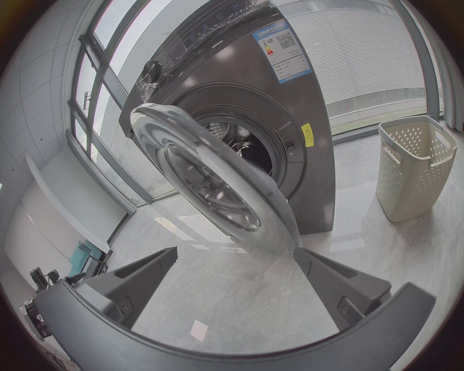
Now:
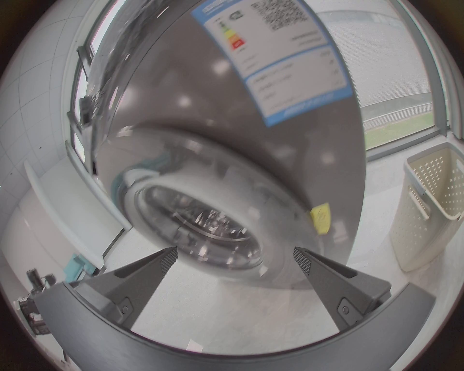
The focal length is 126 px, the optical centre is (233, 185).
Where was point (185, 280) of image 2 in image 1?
[196, 243]
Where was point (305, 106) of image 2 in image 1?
[293, 77]
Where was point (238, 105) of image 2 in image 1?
[268, 75]
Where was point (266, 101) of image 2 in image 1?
[279, 74]
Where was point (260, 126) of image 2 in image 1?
[276, 84]
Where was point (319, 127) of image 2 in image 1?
[299, 85]
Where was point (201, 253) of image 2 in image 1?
[221, 196]
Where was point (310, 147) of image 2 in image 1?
[296, 93]
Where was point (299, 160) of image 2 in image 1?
[292, 99]
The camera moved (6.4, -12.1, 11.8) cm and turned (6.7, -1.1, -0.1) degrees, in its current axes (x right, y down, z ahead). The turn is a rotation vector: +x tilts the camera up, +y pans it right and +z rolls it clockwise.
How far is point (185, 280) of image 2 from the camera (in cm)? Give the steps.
In image 1: (196, 243)
Lens distortion: too large to triangulate
Depth by eye ≈ 68.5 cm
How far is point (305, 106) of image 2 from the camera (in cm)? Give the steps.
In image 1: (293, 77)
Lens distortion: too large to triangulate
Depth by eye ≈ 6.9 cm
